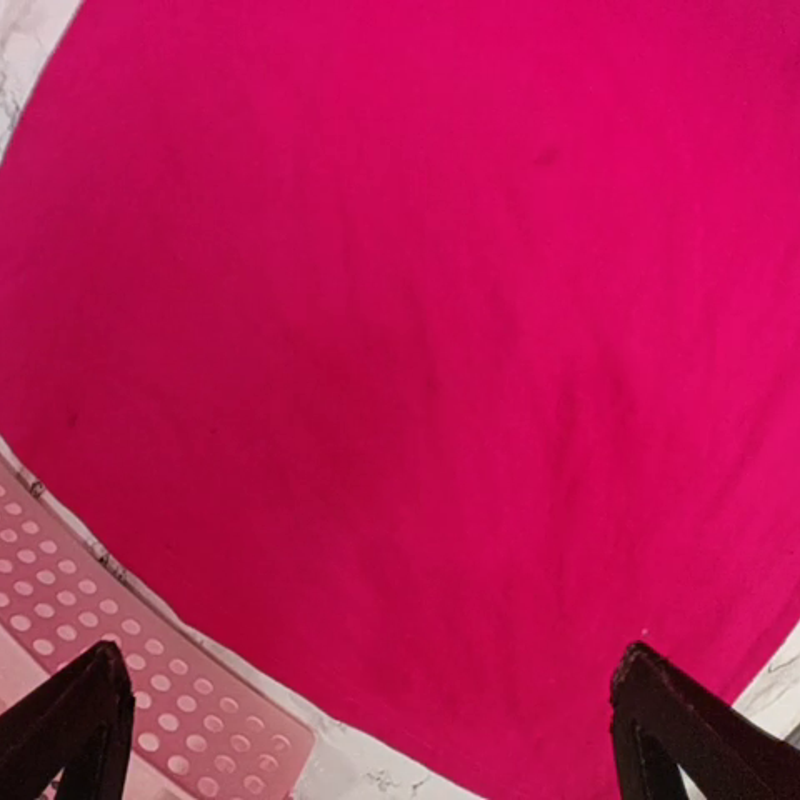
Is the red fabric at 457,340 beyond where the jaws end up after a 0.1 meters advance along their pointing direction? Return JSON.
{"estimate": true}
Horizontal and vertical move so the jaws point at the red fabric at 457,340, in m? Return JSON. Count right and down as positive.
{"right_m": 0.03, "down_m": -0.02}
